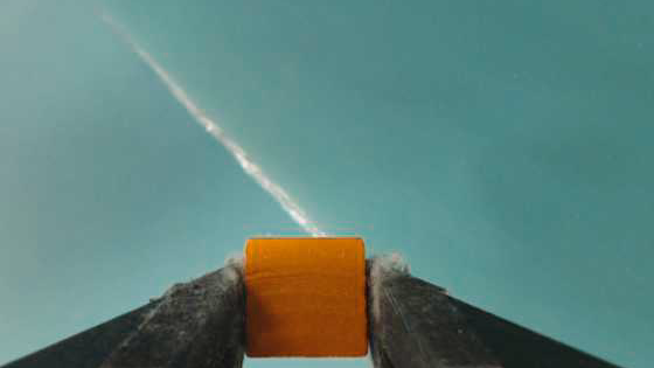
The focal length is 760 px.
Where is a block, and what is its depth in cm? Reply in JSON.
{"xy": [307, 296], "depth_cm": 14.1}
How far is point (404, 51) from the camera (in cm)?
32.9
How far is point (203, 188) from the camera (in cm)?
34.1
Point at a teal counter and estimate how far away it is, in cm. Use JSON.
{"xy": [505, 99], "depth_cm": 31.7}
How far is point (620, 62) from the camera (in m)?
0.309
